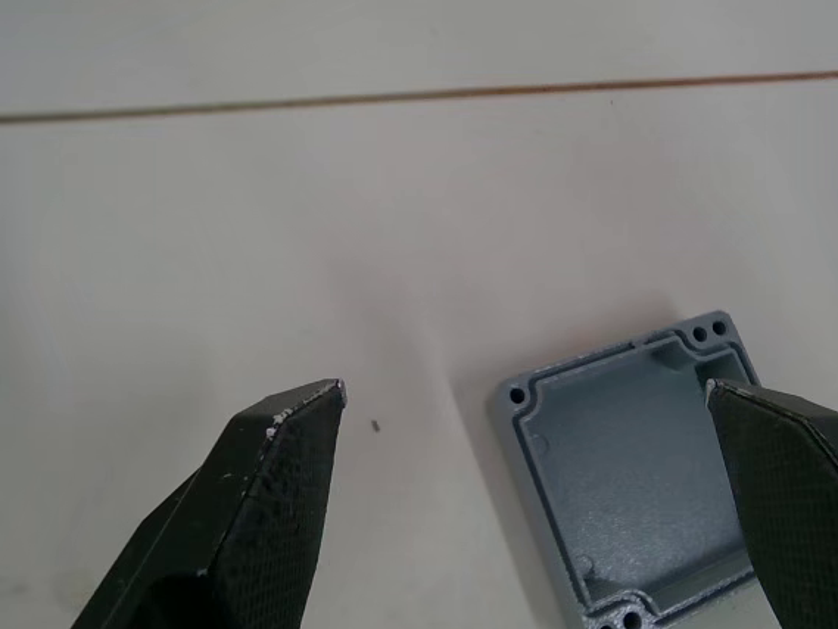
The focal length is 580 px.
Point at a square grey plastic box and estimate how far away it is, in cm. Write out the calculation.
Location: (607, 435)
Edges: (605, 347), (701, 607)
Size in the image = sqrt((701 - 605)^2 + (607 - 347)^2) = 277 px
Real size: about 7.4 cm
Distance from the camera = focal length * real size / size in the image = 580 * 7.4 / 277 = 15.5 cm
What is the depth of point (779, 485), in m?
0.079
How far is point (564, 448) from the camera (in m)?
0.166
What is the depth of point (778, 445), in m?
0.079
